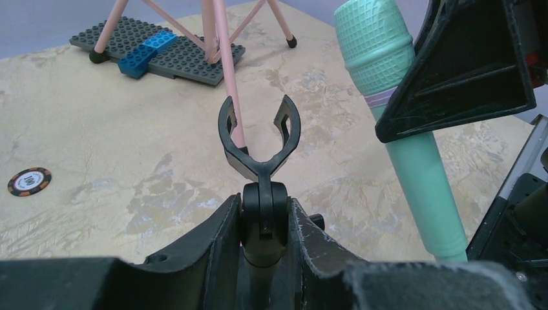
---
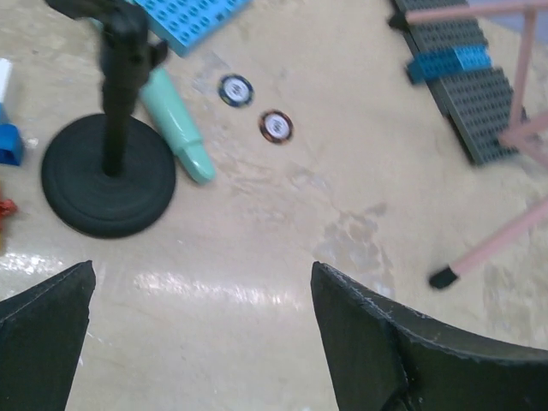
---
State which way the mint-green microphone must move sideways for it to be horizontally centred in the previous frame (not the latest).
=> Left
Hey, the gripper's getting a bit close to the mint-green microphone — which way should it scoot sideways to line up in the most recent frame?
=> Left
